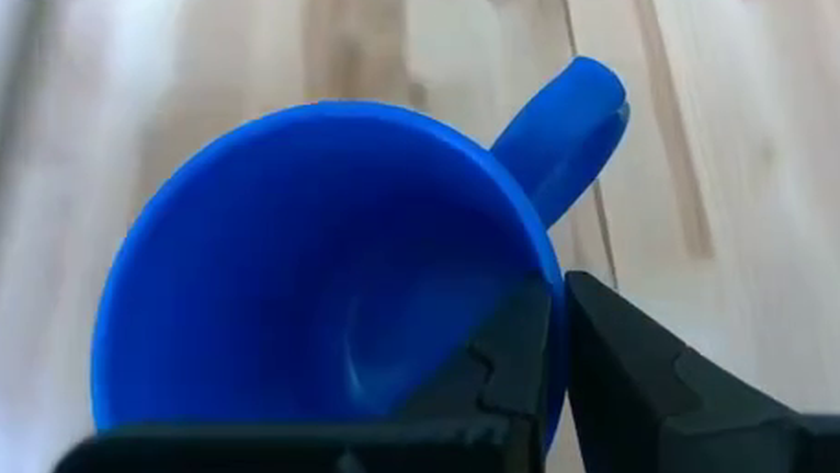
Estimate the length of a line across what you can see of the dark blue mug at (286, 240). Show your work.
Real size ≈ 7.6 cm
Endpoints: (127, 236), (551, 248)
Size in pixels = sqrt((551 - 127)^2 + (248 - 236)^2) = 424 px
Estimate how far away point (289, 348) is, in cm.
14.3
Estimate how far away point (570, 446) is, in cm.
23.3
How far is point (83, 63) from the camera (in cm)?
33.7
